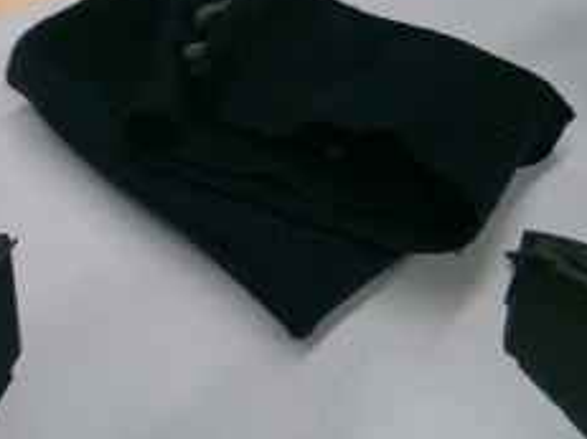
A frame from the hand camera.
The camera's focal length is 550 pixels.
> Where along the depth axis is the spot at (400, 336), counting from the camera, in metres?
Looking through the camera, the spot at (400, 336) is about 0.227m away.
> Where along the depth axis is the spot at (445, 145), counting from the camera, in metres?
Looking through the camera, the spot at (445, 145) is about 0.235m away.
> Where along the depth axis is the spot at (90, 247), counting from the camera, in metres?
Looking through the camera, the spot at (90, 247) is about 0.243m away.
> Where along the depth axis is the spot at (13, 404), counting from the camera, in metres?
Looking through the camera, the spot at (13, 404) is about 0.187m away.
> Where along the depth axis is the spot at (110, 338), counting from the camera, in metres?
Looking through the camera, the spot at (110, 338) is about 0.211m away.
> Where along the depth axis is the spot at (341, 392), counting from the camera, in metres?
Looking through the camera, the spot at (341, 392) is about 0.207m away.
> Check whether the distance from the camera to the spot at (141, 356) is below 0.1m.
no
